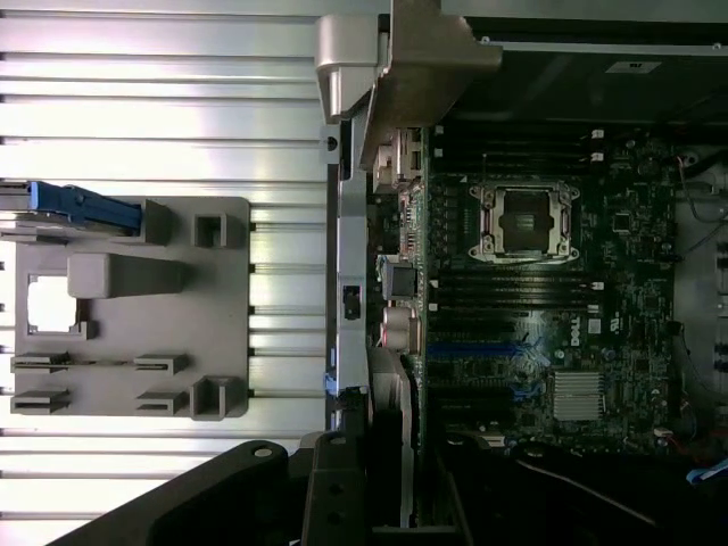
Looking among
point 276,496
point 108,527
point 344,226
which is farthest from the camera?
point 344,226

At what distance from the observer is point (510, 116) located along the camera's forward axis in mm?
402

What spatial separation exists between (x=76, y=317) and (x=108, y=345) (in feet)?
0.12

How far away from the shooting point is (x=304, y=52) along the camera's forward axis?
0.42 m

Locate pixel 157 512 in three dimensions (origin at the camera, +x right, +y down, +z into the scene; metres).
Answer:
(-0.036, 0.041, 0.077)

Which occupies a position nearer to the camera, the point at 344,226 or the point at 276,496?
the point at 276,496

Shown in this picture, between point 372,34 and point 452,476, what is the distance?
245 mm

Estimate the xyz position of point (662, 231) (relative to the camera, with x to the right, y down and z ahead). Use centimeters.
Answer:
(27.8, -4.4, 41.2)

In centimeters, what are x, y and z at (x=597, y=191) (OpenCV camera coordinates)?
(21.7, -8.0, 41.0)

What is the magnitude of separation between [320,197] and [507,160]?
0.18 meters

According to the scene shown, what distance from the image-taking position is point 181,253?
1.378 feet

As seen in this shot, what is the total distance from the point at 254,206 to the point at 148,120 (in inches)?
5.17

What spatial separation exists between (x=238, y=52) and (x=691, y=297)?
492mm

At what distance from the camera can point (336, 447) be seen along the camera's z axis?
0.11 m

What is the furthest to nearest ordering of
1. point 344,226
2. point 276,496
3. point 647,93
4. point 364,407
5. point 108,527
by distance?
1. point 647,93
2. point 344,226
3. point 364,407
4. point 276,496
5. point 108,527

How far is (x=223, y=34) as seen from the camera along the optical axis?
1.386 ft

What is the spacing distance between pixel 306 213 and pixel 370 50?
19.1 centimetres

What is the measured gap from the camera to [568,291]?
408 mm

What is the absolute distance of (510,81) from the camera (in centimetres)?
32.3

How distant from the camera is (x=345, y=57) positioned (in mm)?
258

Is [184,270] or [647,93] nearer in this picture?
[647,93]

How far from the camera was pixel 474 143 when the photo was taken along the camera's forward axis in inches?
15.96

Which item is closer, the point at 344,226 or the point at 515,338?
the point at 344,226
